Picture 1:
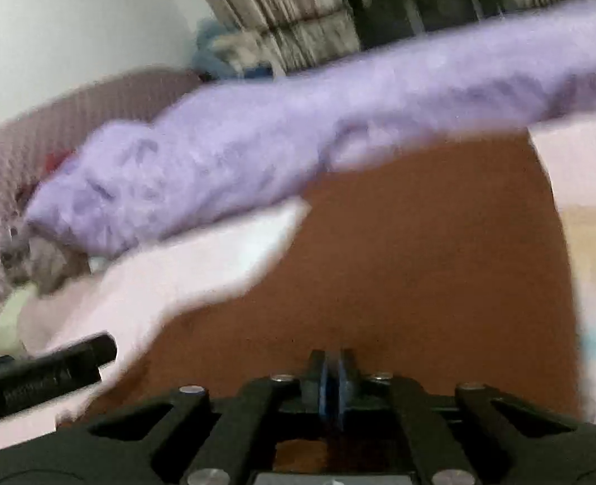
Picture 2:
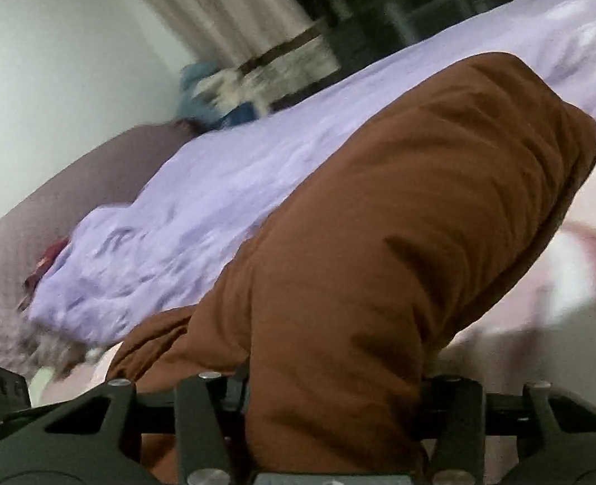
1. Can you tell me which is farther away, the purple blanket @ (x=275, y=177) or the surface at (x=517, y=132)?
The purple blanket @ (x=275, y=177)
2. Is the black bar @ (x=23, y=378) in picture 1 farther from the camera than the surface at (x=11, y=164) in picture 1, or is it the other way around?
The surface at (x=11, y=164) in picture 1
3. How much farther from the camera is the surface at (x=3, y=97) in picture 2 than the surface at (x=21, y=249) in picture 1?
29 inches
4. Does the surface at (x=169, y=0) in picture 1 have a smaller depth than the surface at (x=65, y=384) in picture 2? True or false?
False
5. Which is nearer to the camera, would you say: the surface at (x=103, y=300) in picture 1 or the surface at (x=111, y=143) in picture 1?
The surface at (x=103, y=300) in picture 1
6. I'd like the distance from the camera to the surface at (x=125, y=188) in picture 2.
73 inches
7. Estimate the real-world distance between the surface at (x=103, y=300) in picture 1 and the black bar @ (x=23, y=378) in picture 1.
22 inches
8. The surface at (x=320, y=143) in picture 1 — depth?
27 inches
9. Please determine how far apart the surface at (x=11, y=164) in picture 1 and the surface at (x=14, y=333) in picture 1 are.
25 inches
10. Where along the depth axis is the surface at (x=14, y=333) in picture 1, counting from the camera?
35 inches
